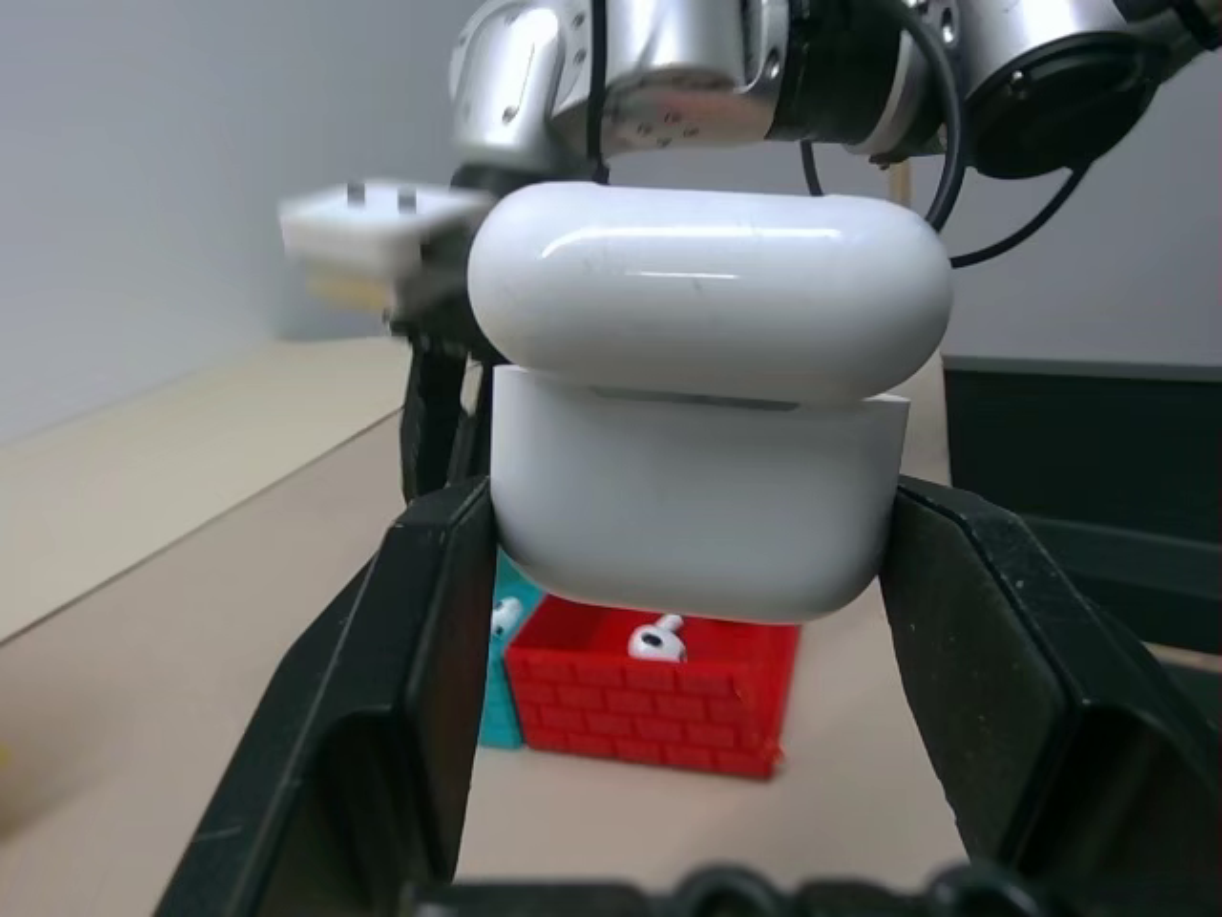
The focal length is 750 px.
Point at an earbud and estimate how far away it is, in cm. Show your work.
Position in the image: (655, 640)
Edge pixels: (631, 638), (678, 638)
Size in the image = 678 - 631 = 47 px
True size ~ 1.5 cm
Distance = focal length * true size / size in the image = 750 * 1.5 / 47 = 23.9 cm
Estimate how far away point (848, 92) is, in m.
0.29
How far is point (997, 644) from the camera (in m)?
0.07
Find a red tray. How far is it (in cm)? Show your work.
Position in the image: (707, 711)
Edge pixels: (508, 667), (785, 703)
Size in the image = sqrt((785 - 508)**2 + (703 - 667)**2) = 279 px
True size ~ 7.7 cm
Distance = focal length * true size / size in the image = 750 * 7.7 / 279 = 20.7 cm
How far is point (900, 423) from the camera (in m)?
0.09
